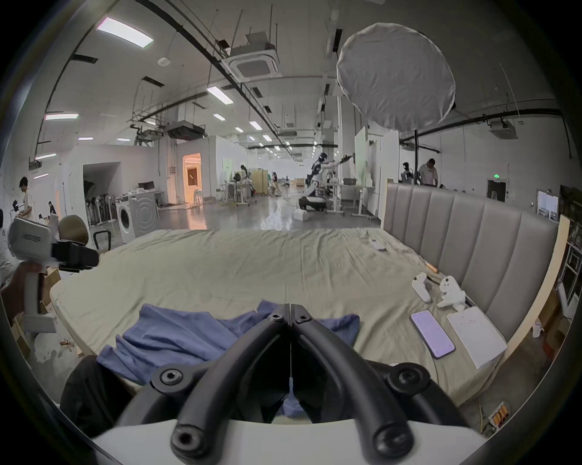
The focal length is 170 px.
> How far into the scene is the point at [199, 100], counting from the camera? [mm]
5077
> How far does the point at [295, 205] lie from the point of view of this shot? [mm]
5401
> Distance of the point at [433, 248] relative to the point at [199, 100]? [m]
8.464
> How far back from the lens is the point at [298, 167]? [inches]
290.1
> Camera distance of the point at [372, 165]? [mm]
3616
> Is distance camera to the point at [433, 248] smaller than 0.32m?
no
